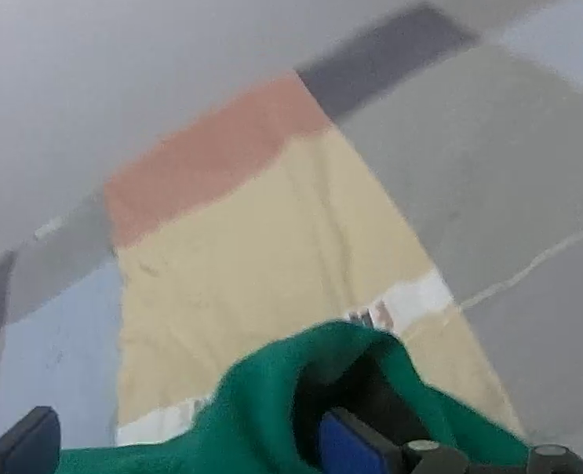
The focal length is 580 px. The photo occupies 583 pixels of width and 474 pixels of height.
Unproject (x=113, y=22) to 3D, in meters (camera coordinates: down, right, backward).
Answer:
(-0.614, -0.478, -1.494)

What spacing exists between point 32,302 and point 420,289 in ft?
1.40

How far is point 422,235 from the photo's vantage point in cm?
36.1

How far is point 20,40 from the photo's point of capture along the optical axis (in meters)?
1.44

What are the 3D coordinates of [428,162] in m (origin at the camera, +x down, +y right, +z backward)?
(-0.055, 0.100, -0.411)

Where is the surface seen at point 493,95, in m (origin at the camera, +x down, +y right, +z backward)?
(-0.112, 0.163, -0.431)

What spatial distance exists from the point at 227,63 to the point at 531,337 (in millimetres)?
1499

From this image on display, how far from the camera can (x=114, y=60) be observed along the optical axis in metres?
1.54

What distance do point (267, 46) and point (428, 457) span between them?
165.9 cm

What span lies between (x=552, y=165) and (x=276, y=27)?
4.616ft

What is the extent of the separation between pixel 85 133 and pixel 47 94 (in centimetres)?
16.3

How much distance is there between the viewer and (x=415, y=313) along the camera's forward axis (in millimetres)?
319

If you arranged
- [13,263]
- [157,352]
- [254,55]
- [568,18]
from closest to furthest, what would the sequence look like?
[157,352] < [568,18] < [13,263] < [254,55]

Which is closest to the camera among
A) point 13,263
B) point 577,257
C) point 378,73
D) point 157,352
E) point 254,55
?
point 577,257

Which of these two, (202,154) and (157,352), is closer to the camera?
(157,352)

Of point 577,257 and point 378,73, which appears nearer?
point 577,257

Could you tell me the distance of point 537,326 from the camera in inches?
10.73

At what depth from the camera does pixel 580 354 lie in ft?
0.81

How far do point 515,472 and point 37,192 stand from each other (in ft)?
5.80

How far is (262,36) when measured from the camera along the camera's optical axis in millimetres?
1621

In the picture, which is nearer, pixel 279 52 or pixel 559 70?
pixel 559 70

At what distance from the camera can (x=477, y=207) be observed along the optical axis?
0.36m

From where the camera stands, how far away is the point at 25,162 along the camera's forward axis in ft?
5.25
